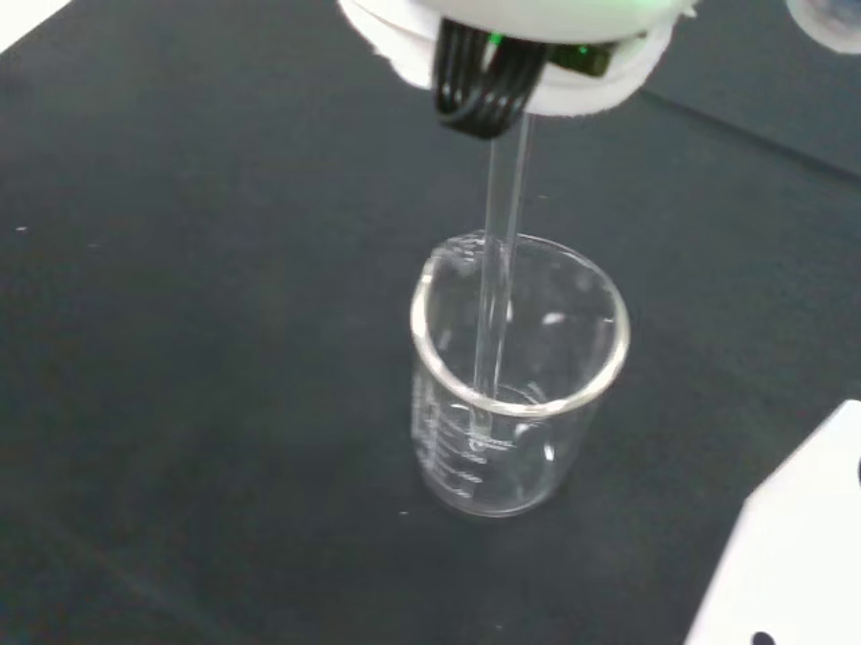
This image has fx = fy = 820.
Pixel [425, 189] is 0 millimetres above the table.
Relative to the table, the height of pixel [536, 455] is 59 millimetres.
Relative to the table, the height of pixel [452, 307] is 74 millimetres.
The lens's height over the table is 312 millimetres.
